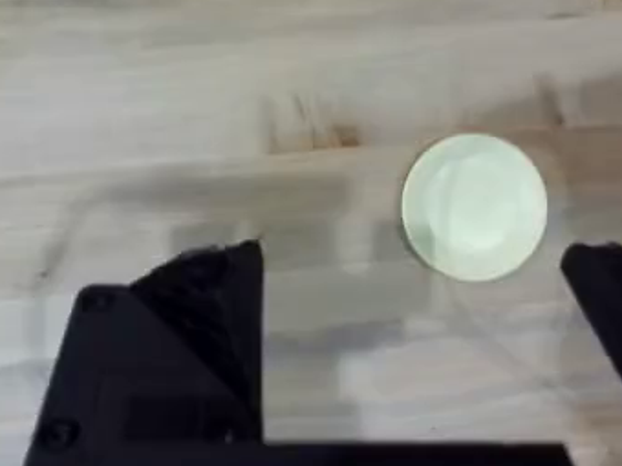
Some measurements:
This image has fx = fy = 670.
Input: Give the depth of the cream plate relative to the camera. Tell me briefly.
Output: About 522 mm.
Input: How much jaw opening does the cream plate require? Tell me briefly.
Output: Best guess: 117 mm.
